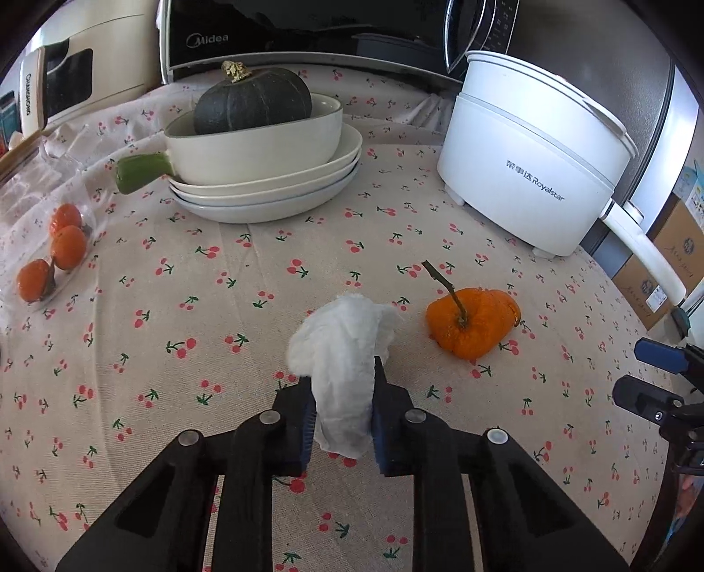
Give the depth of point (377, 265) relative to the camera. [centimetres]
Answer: 18.0
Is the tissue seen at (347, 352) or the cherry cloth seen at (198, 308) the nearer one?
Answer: tissue
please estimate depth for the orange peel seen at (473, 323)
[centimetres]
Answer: 12.9
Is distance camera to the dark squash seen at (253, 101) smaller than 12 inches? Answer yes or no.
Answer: yes
